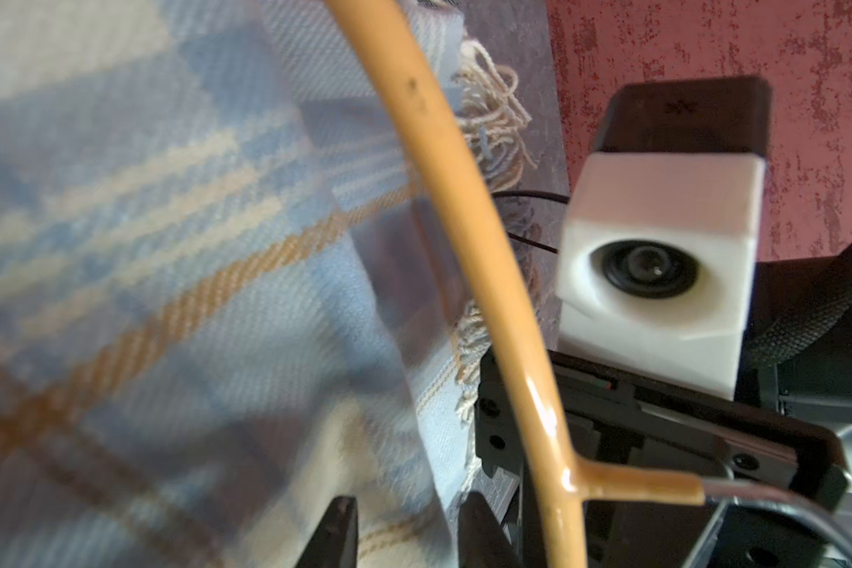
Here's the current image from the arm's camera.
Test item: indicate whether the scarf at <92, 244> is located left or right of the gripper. Confirmed: left.
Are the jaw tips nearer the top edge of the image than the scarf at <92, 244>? No.
